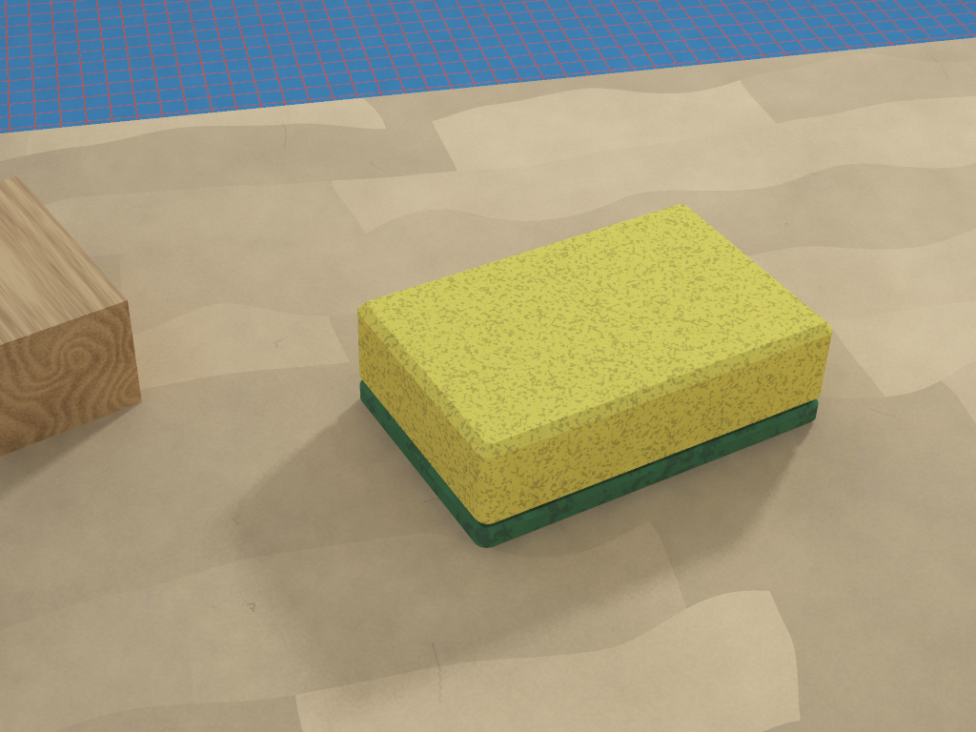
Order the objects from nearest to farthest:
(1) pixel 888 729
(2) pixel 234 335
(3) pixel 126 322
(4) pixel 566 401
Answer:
(1) pixel 888 729 < (4) pixel 566 401 < (3) pixel 126 322 < (2) pixel 234 335

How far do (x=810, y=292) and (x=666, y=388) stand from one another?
0.300 feet

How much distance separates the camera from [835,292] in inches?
16.71

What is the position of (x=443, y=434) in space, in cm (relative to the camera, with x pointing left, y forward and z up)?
(0.9, 34.5, -1.4)

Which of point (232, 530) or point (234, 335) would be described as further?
point (234, 335)

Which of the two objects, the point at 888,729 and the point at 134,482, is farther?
the point at 134,482

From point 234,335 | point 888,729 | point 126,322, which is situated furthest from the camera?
point 234,335

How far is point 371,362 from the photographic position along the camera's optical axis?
0.37 meters

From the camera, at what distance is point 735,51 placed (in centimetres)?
200.0

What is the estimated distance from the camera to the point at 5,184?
0.40 meters

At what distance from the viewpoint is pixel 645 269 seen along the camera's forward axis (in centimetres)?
38.1

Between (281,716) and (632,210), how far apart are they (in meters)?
0.20

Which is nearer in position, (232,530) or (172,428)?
(232,530)

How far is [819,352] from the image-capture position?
0.37 meters

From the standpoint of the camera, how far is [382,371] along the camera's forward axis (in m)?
0.37

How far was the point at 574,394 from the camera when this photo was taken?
34.5cm

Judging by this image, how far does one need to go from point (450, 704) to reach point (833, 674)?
76 mm

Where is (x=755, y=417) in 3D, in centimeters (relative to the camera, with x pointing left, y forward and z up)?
(-6.0, 37.0, -1.2)

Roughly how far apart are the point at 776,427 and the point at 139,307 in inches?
6.32

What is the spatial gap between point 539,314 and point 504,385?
2.7 centimetres

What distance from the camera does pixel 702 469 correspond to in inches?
14.55

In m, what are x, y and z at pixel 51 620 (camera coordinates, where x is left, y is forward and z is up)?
(0.087, 0.329, -0.051)

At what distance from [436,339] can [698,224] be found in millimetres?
78
